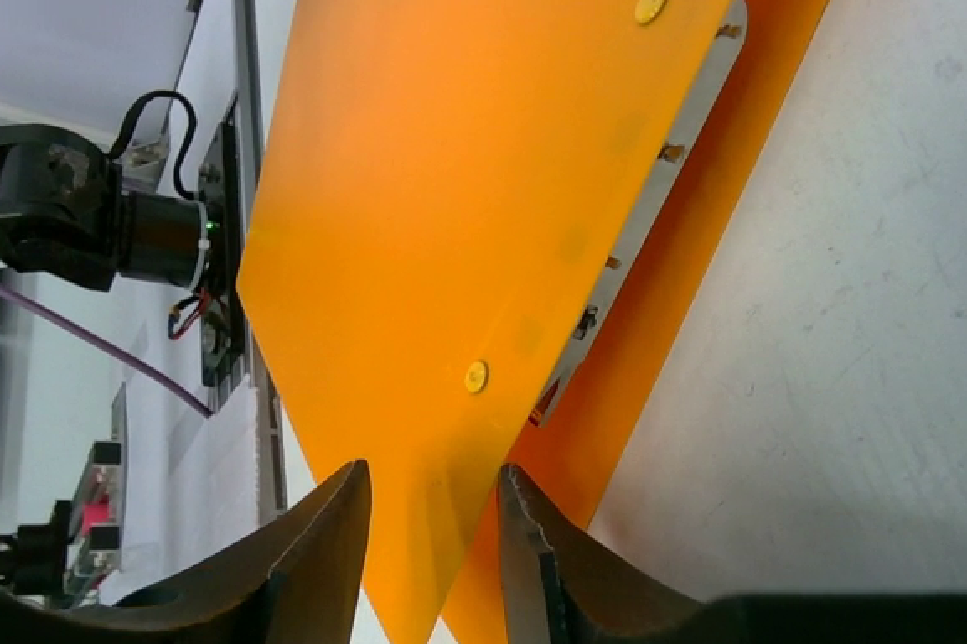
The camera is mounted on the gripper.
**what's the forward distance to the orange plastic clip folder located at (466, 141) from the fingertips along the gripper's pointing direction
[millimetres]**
89

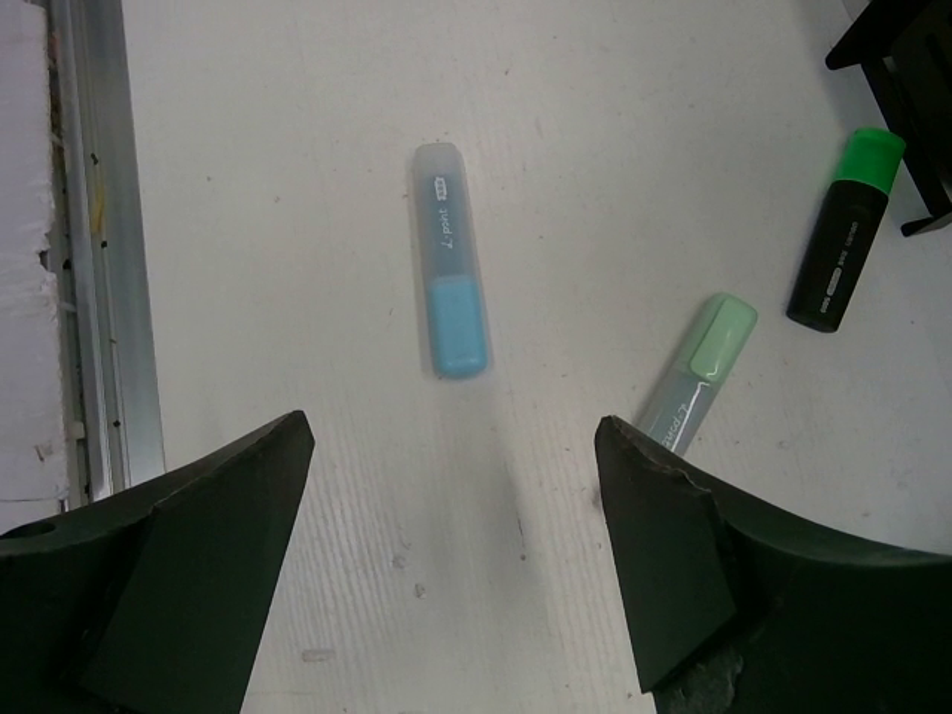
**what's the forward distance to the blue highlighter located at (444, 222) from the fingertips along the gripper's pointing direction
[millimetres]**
146

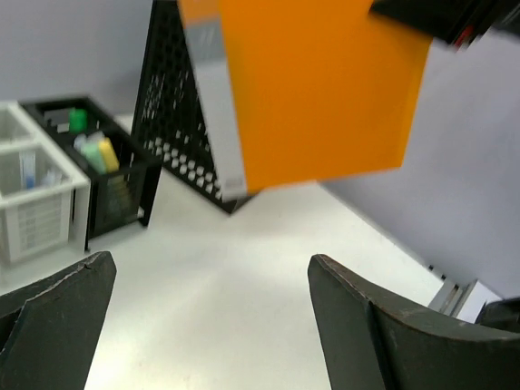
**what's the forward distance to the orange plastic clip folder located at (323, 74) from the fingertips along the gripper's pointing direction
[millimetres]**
259

